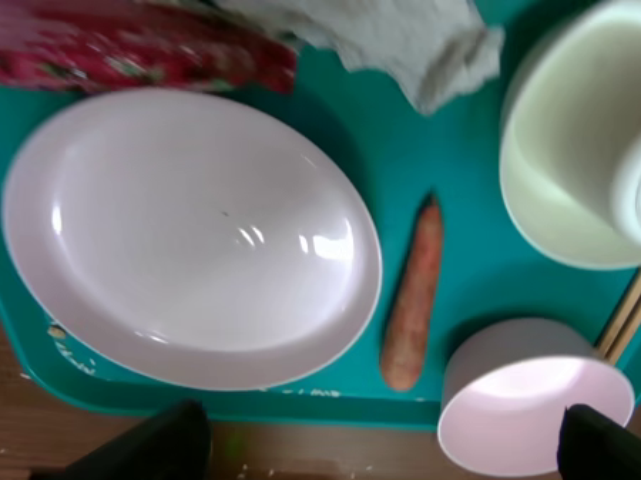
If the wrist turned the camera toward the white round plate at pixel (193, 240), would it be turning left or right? left
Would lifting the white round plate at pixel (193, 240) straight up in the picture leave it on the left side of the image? yes
